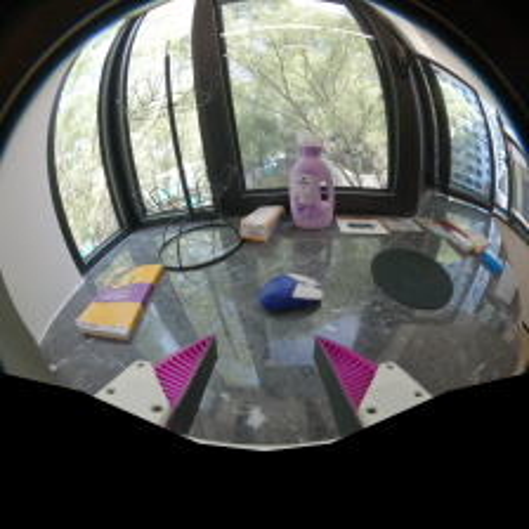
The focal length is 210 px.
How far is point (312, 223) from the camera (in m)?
0.58
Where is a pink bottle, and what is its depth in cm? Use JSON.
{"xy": [310, 211], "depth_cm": 55.8}
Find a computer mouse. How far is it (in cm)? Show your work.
Pixel: (286, 291)
Edge pixels: (260, 292), (322, 292)
Apparent size = 322 - 260 = 62 px
Actual size ≈ 10.3 cm
Distance = focal length · actual size / apparent size = 210 · 10.3 / 62 = 34.9 cm
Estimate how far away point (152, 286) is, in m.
0.42
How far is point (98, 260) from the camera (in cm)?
59.3
